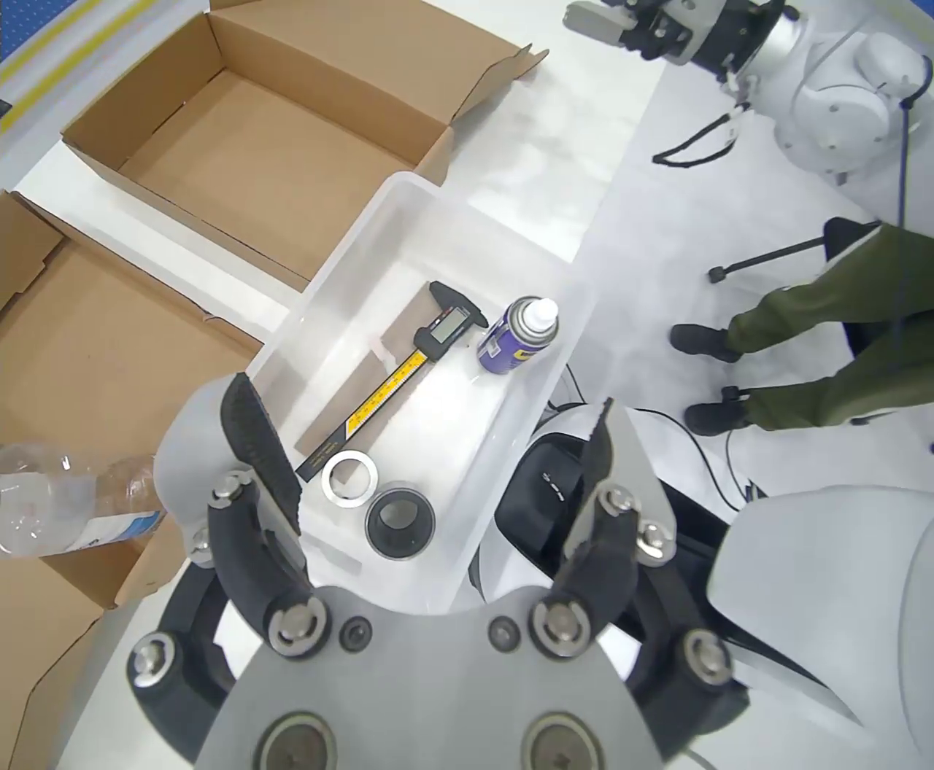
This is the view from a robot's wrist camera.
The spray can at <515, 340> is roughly 0.040 m across.
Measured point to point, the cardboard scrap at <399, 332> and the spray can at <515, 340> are 0.133 m apart.
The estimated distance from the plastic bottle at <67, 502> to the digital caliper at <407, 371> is 0.253 m.
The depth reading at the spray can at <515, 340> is 0.271 m.
